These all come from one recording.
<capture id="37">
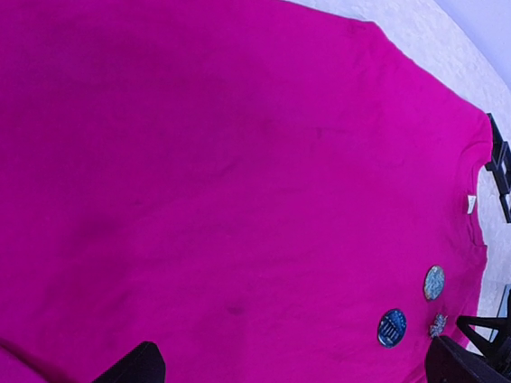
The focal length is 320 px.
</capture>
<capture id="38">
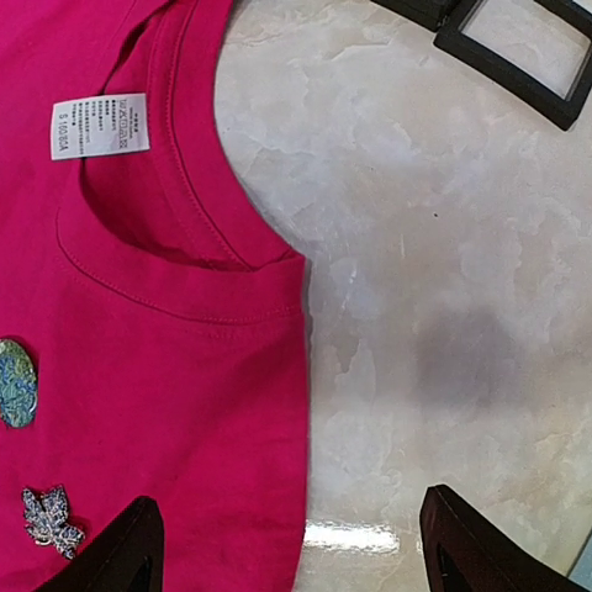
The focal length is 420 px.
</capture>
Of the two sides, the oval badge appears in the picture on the left.
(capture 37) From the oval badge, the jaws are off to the left as seen in the photo.
